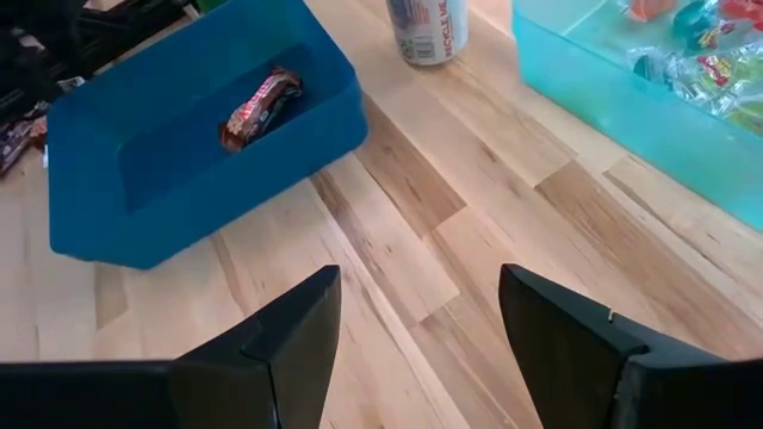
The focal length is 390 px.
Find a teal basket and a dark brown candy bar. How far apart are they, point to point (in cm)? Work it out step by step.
Teal basket: pixel (676, 143), depth ≈ 23.7 cm
Dark brown candy bar: pixel (244, 126), depth ≈ 34.1 cm
Offset across the image ≈ 30.8 cm
Depth offset = 34.1 − 23.7 = 10.4 cm
Straight-line distance = √(offset across the image² + depth offset²) = √(30.8² + 10.4²) = 32.5 cm
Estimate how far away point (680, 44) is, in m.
0.292
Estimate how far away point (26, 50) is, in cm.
34.6
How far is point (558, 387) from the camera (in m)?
0.076
